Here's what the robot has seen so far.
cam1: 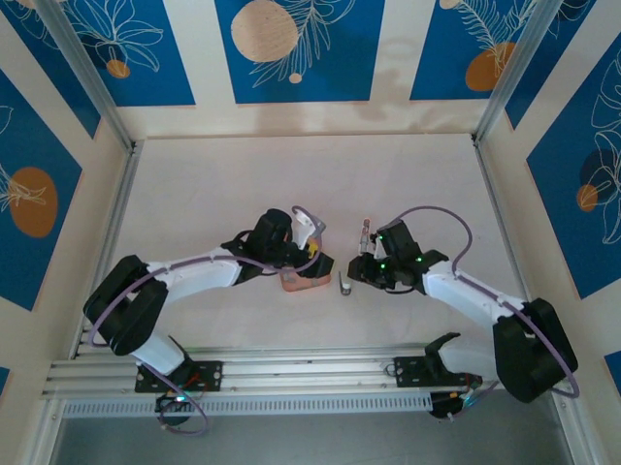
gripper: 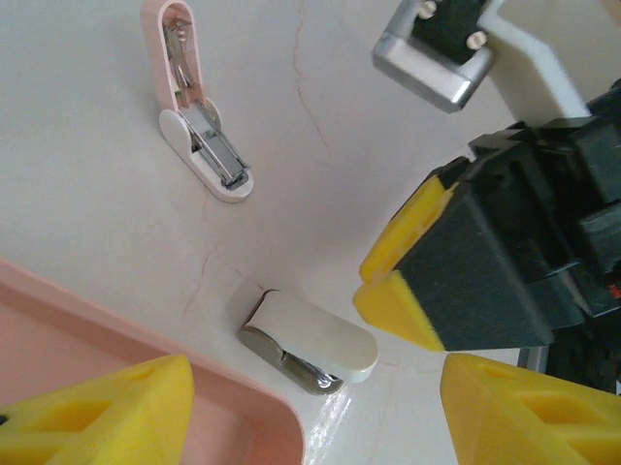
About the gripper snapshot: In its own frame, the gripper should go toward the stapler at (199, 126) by 0.067 m to the left and 0.031 m up.
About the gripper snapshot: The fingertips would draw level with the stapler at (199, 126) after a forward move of 0.154 m.
